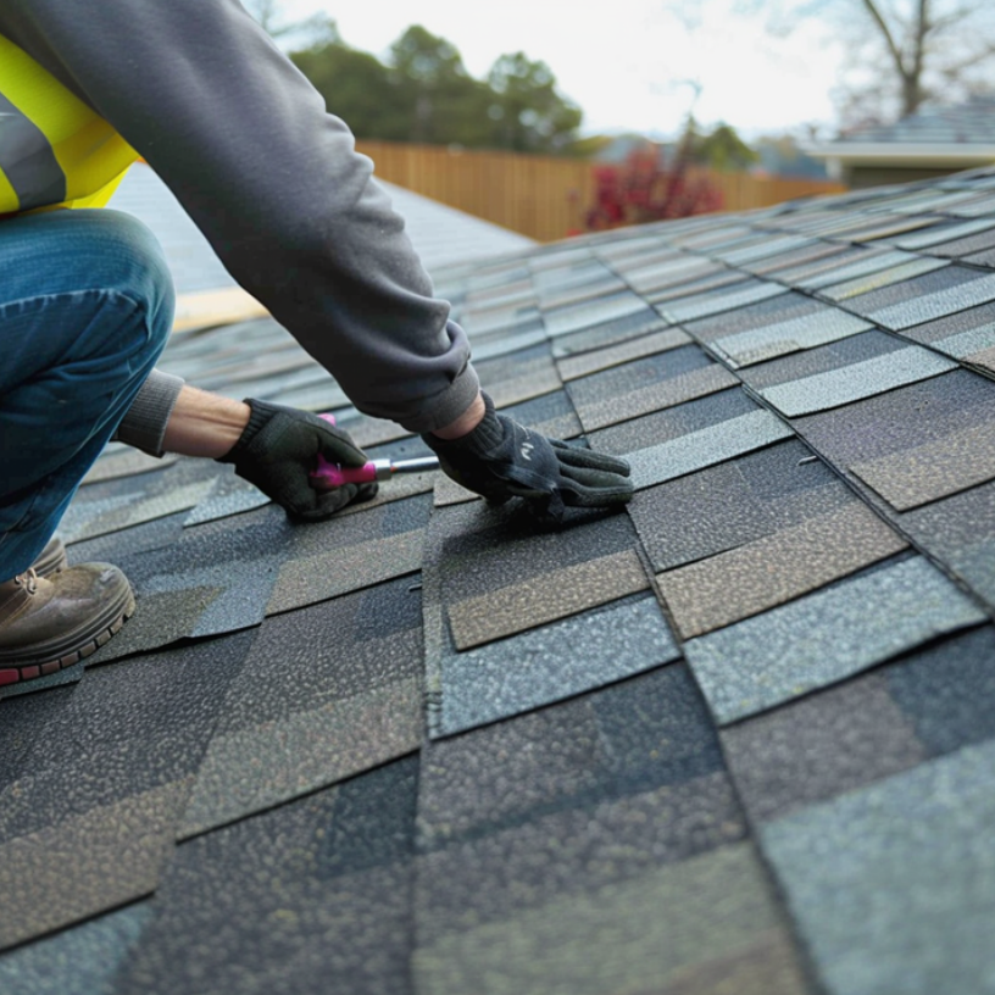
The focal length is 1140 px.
Q1. Camera-to-pink handled tool at (365, 471) range in centimeters? Tell me briefly.
A1. Roughly 114.1 cm.

